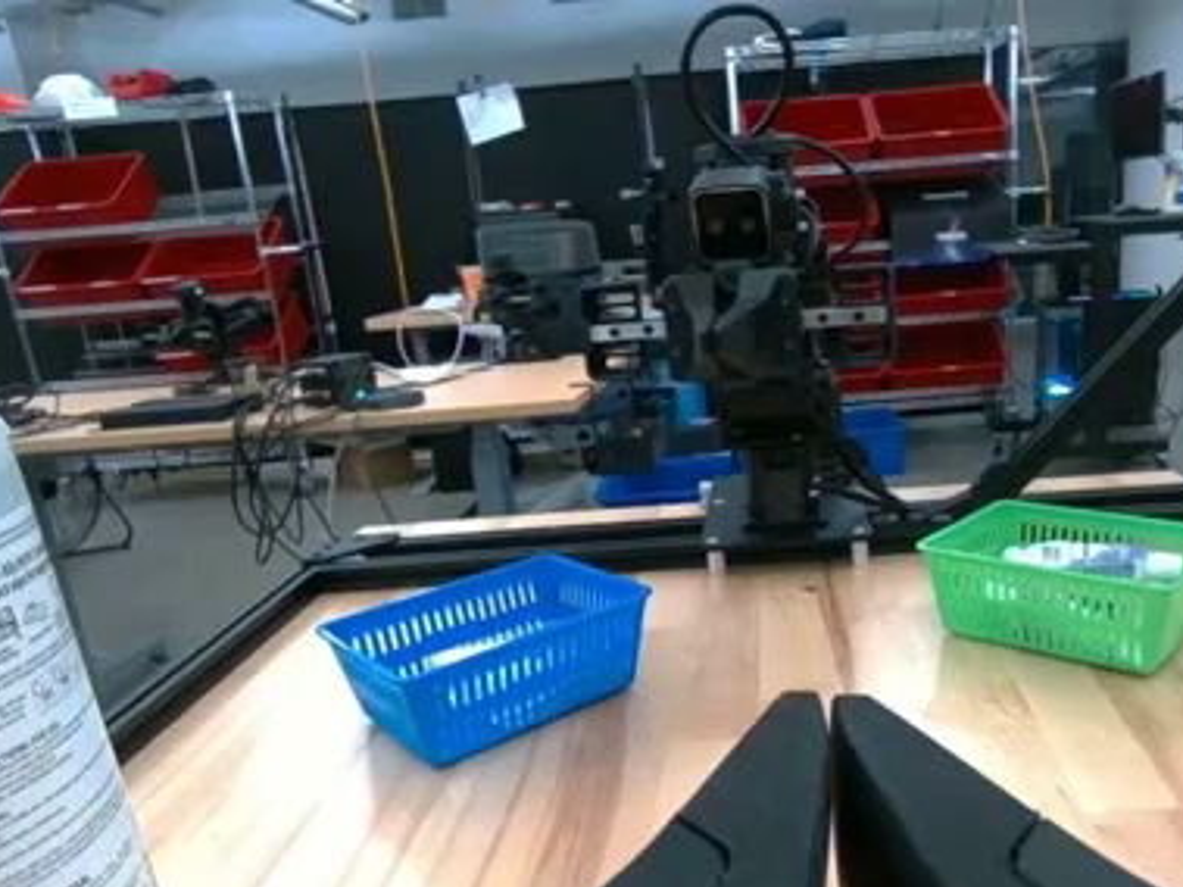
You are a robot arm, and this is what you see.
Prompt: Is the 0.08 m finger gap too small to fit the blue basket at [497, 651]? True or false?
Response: true

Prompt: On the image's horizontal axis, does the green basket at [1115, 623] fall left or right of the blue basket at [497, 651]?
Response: right

